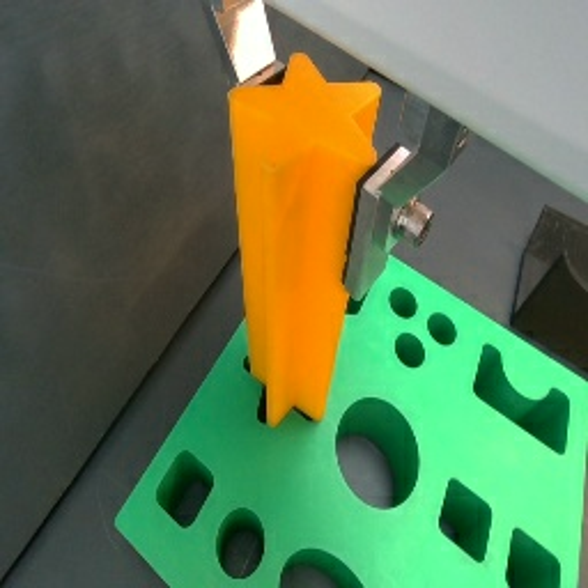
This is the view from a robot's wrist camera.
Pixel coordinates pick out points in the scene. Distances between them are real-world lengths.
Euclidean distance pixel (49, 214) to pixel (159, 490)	151mm
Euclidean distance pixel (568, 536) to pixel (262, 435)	187mm
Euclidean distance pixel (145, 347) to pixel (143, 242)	63mm
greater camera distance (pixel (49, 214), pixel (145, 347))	pixel (145, 347)
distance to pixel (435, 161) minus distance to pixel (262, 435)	-131mm
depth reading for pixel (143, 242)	282mm
